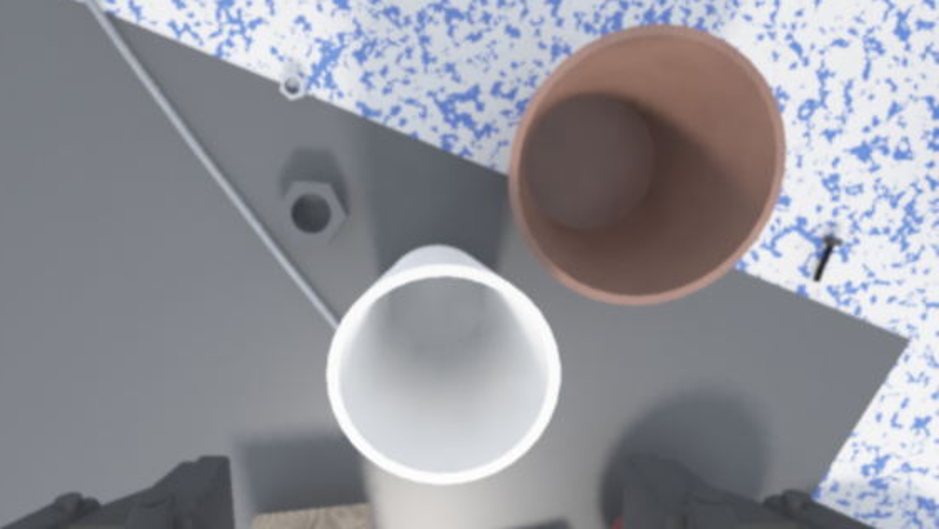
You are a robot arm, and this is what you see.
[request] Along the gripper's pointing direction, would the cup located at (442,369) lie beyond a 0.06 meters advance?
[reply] Yes.
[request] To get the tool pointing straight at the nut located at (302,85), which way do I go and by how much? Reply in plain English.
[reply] Needs 0.051 meters to the left and 0.102 meters up to point at the nut located at (302,85).
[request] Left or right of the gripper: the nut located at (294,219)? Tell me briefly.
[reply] left
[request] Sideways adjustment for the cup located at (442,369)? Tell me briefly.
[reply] It's 0.008 meters to the right.
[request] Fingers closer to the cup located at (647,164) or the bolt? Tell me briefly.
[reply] My pick is the cup.
